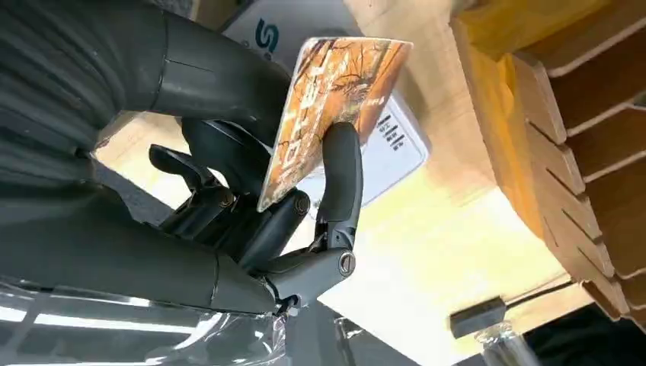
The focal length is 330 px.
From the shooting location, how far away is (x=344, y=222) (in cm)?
12.8

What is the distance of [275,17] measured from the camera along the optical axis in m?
0.17

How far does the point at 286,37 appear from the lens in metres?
0.18

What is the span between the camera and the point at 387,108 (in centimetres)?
20.2

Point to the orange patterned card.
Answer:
(331, 107)
